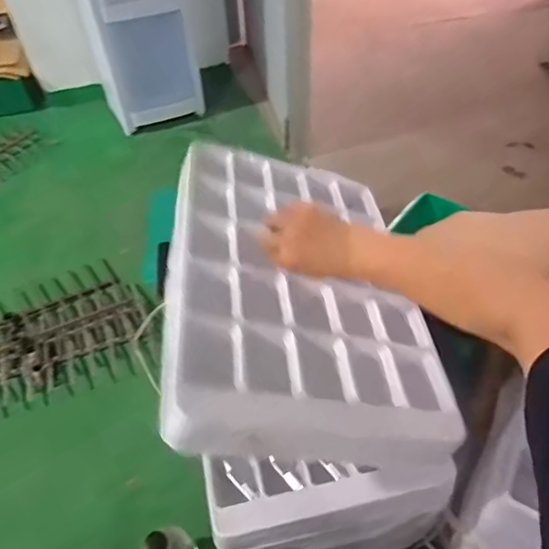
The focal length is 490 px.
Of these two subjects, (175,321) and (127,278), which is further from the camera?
(127,278)

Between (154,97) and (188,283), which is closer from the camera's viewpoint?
(188,283)

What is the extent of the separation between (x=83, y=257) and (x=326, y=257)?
1.323 meters

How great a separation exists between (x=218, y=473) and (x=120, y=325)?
1.872 ft

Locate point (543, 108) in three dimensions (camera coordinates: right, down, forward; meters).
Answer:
(0.910, -0.557, 1.636)

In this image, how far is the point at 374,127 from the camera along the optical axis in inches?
70.32

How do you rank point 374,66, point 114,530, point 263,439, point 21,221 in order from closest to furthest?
point 263,439 → point 114,530 → point 21,221 → point 374,66

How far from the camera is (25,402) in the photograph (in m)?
1.036

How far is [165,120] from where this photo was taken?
1647 millimetres

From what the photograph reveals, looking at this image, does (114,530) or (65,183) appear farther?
(65,183)

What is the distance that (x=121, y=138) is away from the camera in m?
1.726

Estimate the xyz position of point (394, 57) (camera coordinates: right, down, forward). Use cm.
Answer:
(51.1, -91.0, 209.0)

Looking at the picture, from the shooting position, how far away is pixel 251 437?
453 mm

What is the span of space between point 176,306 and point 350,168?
1.350 meters

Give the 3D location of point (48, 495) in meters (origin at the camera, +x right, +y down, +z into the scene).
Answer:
(-0.403, 0.399, 0.871)

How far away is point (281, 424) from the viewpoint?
0.467 m

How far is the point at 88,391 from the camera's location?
103.5 centimetres

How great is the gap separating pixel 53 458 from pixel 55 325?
1.065 ft

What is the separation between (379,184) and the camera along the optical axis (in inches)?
67.02

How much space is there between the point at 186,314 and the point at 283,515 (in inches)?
11.23

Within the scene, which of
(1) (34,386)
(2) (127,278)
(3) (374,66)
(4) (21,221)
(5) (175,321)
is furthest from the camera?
(3) (374,66)

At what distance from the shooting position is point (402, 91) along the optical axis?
182.9cm

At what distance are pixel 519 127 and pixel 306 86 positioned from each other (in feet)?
2.651
